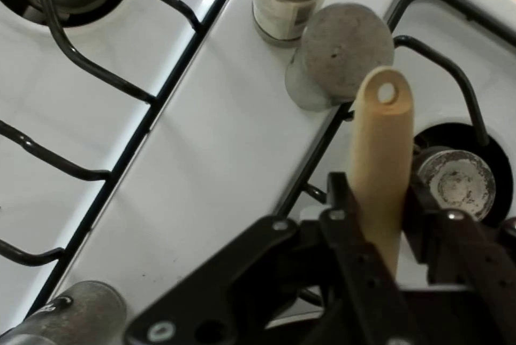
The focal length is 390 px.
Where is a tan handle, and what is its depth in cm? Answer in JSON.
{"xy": [383, 119], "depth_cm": 13.5}
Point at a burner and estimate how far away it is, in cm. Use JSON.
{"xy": [464, 169], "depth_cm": 29.4}
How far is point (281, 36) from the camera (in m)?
0.24
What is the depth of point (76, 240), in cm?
25.6
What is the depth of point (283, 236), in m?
0.12
